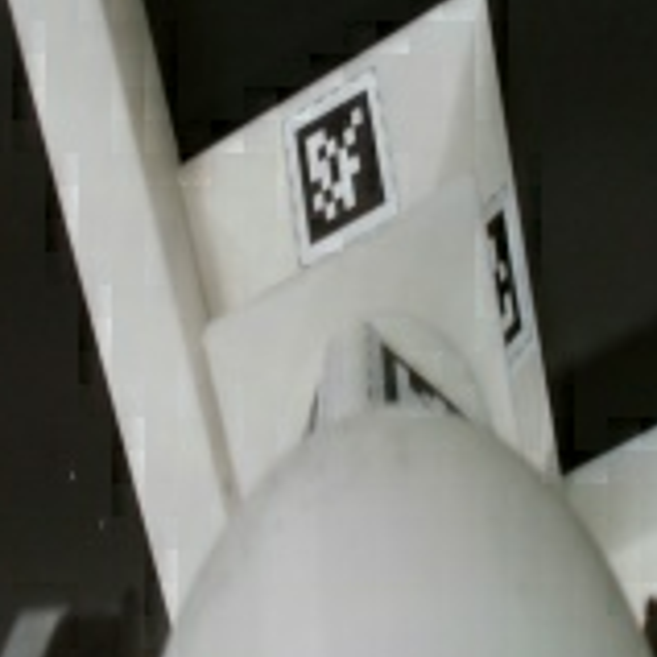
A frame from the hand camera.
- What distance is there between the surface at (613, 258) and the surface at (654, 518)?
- 1.7 inches
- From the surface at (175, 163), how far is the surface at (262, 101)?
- 1.0 inches
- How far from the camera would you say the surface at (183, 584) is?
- 6.8 inches
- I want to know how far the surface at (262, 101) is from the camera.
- 7.2 inches
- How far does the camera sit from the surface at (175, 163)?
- 7.1 inches
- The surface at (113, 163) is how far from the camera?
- 6.2 inches
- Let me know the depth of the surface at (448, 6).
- 6.6 inches
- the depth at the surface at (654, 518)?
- 6.7 inches
